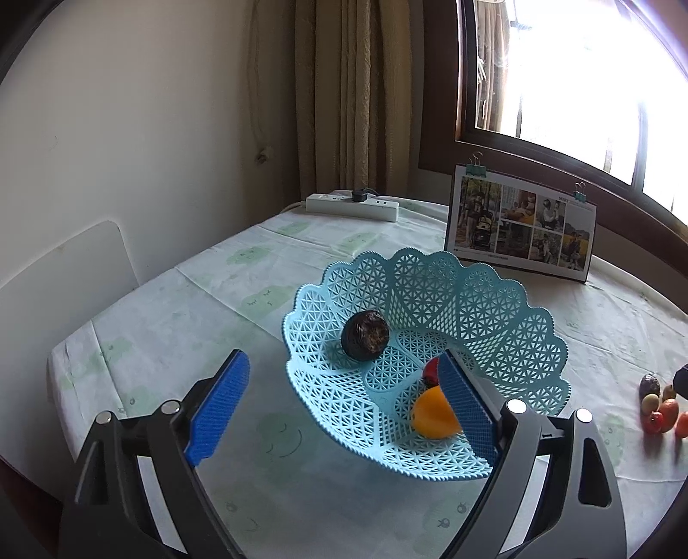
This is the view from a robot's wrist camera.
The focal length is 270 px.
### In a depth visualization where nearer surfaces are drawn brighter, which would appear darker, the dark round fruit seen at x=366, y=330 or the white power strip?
the white power strip

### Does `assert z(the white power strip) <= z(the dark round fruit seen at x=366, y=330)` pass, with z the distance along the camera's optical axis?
no

